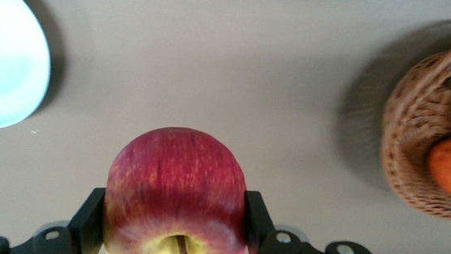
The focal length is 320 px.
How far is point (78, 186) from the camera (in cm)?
46.3
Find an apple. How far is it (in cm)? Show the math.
Pixel: (174, 206)
Edge pixels: (103, 208), (245, 208)
Size in the image = 245 - 103 = 142 px
Actual size ≈ 6.2 cm
Distance from the camera = focal length × actual size / size in the image = 320 × 6.2 / 142 = 14.0 cm
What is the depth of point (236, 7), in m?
0.358
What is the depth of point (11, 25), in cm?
36.5
